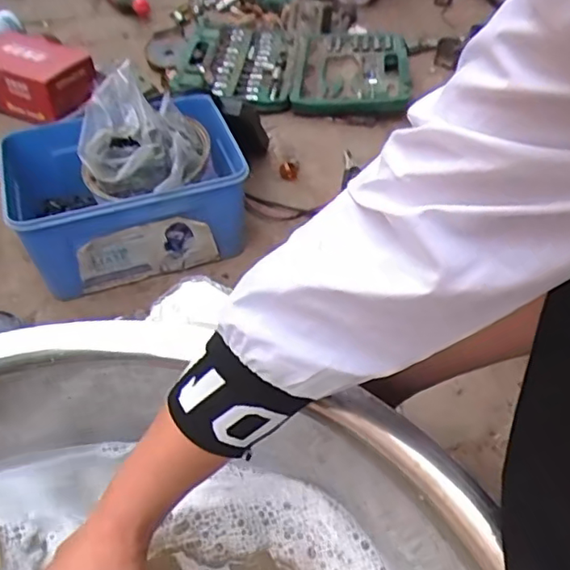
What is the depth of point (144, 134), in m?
0.598
